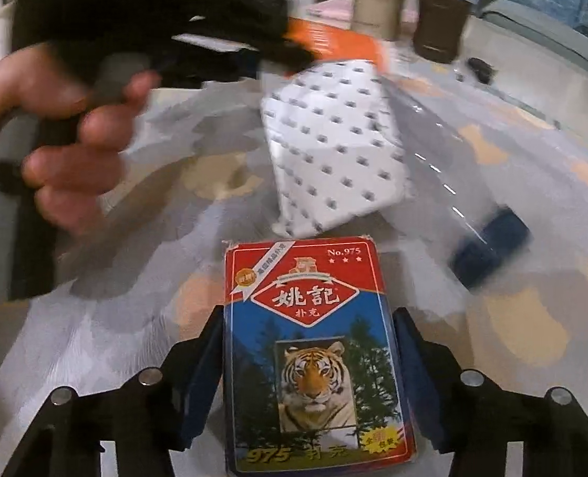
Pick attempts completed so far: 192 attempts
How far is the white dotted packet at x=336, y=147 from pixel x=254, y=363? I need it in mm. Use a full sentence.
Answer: Pixel x=254, y=363 lies at a distance from the white dotted packet at x=336, y=147 of about 99 mm.
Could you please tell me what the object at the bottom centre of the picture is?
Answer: It is a pack of playing cards.
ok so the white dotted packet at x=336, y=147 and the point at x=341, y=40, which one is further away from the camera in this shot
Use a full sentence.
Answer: As for the white dotted packet at x=336, y=147 and the point at x=341, y=40, the farther away is the point at x=341, y=40.
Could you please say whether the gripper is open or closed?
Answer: The gripper is open, with its two jaws apart.
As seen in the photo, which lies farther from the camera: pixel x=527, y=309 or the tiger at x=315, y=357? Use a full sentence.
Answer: Of pixel x=527, y=309 and the tiger at x=315, y=357, the more remote from the camera is pixel x=527, y=309.
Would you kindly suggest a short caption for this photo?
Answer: Gripper reaching over a cluttered tabletop
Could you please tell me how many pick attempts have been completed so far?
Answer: So far, 192 attempts have been completed.
